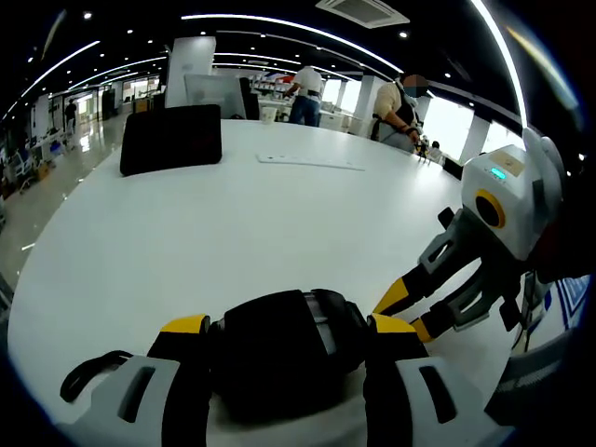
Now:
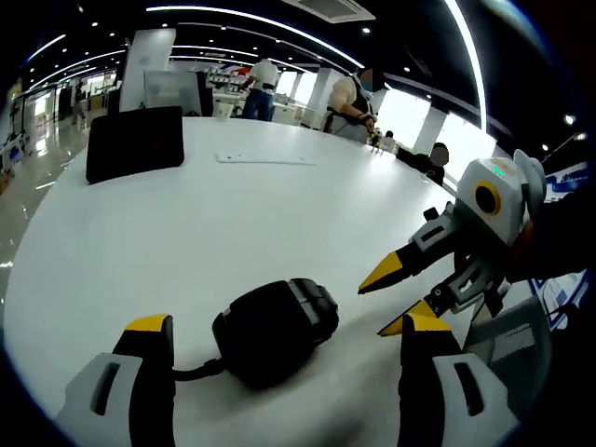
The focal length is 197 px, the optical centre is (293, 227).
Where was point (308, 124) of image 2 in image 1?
[355, 132]
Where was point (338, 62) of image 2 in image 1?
[380, 69]
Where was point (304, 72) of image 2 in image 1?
[348, 80]
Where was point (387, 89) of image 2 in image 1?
[431, 97]
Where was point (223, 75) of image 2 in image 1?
[268, 83]
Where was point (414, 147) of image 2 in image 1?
[461, 158]
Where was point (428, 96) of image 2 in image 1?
[471, 104]
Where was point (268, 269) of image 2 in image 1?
[297, 276]
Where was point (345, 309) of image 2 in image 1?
hidden
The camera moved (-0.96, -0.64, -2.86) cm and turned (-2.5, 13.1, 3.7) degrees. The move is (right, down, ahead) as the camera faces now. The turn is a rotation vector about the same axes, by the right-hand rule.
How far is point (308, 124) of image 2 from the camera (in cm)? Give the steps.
Match in image 1: (355, 132)
Lens distortion: too large to triangulate
Estimated depth ≈ 511.5 cm
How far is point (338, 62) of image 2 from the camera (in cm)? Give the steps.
Match in image 1: (380, 69)
Lens distortion: too large to triangulate
Estimated depth ≈ 399.3 cm
